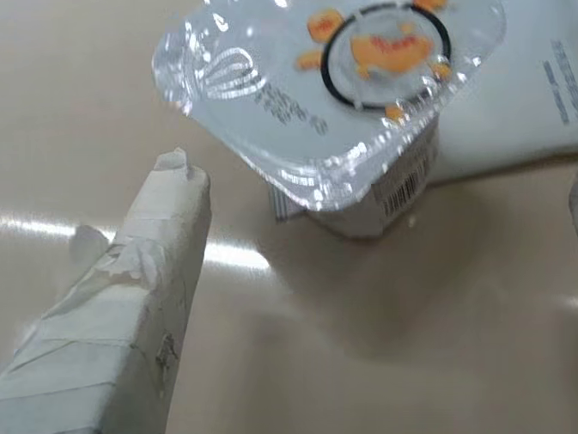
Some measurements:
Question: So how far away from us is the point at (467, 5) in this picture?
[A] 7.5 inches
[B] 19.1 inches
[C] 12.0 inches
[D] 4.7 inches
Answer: [D]

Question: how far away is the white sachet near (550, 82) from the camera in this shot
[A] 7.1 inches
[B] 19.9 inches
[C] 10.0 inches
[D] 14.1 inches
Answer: [A]

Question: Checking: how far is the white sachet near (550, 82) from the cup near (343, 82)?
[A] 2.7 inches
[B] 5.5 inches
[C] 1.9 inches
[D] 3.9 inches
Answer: [D]

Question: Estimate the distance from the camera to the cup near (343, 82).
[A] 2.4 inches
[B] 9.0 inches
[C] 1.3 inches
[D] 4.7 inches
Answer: [D]

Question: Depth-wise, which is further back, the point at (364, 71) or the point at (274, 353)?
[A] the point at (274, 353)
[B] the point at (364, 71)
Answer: [A]

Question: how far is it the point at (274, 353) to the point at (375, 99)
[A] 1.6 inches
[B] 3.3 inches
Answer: [B]

